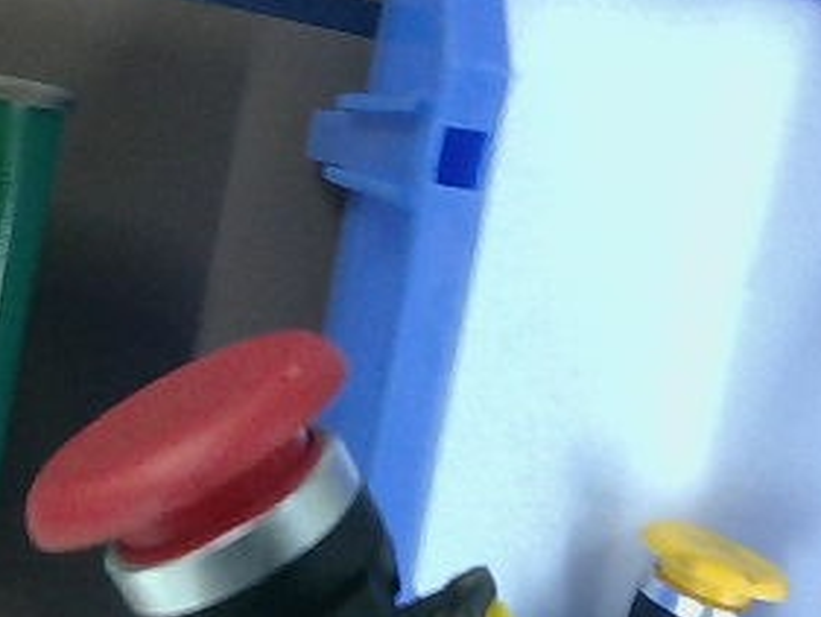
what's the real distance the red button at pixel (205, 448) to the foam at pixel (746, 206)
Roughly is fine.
25 cm
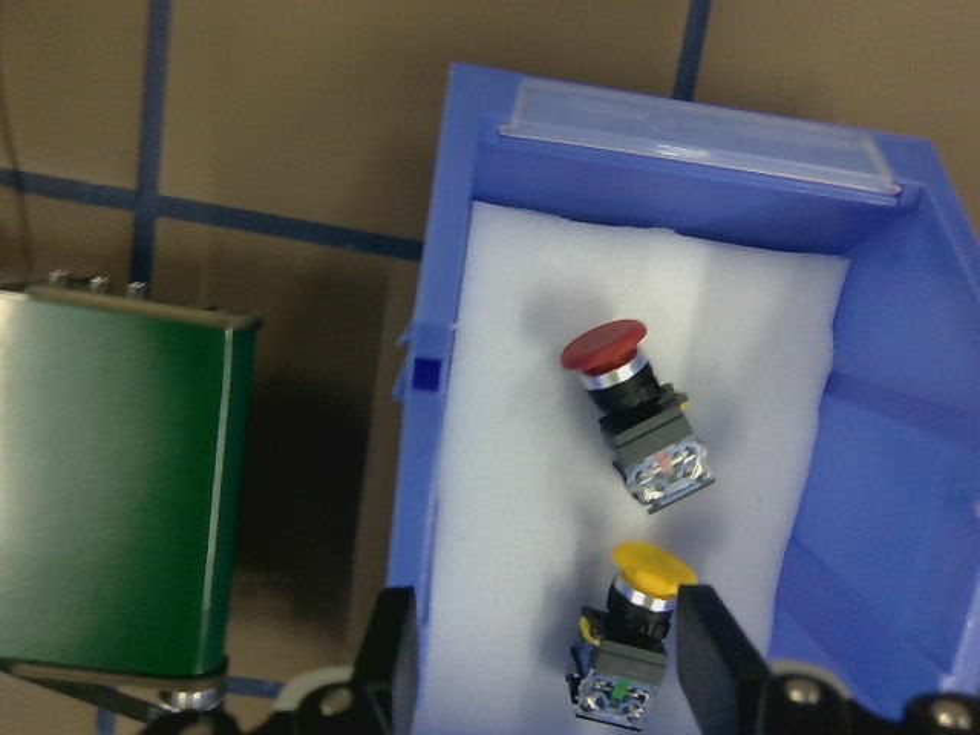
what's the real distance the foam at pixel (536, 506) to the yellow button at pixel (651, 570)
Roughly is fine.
6 cm
